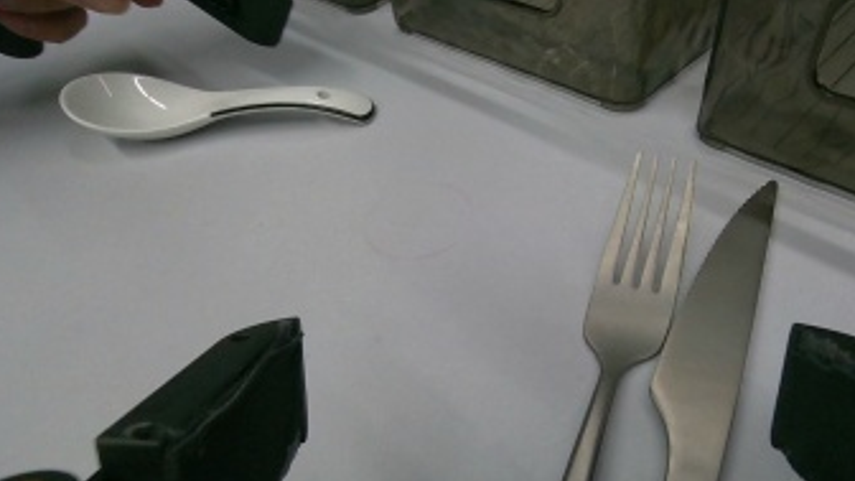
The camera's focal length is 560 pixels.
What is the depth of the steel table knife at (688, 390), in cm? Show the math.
Physical span ≈ 2.1 cm
Edges: (652, 382), (736, 401)
Span in pixels = √((736 − 652)² + (401 − 382)²) = 86 px
Distance = focal length × physical span / span in pixels = 560 × 2.1 / 86 = 13.7 cm
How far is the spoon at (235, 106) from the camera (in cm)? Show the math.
Physical span ≈ 13.3 cm
Edges: (62, 106), (372, 106)
Span in pixels = 372 − 62 = 310 px
Distance = focal length × physical span / span in pixels = 560 × 13.3 / 310 = 24.0 cm
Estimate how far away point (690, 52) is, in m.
0.228
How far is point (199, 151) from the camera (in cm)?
24.1
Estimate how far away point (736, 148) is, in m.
0.196
